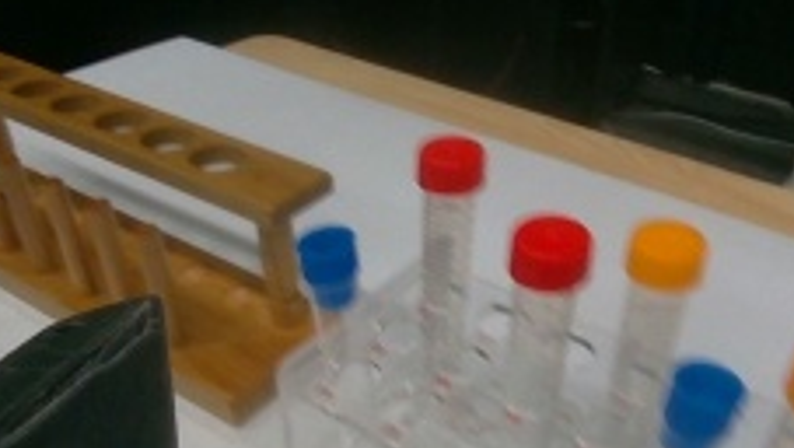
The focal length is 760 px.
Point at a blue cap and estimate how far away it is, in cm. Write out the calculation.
Position in the image: (704, 397)
Edge pixels: (670, 397), (726, 425)
Span in pixels = √((726 − 670)² + (425 − 397)²) = 63 px
Physical span ≈ 1.3 cm
Distance = focal length × physical span ÷ span in pixels = 760 × 1.3 ÷ 63 = 15.7 cm
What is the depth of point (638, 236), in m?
0.20
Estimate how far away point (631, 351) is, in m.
0.22
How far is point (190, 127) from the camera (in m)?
0.33
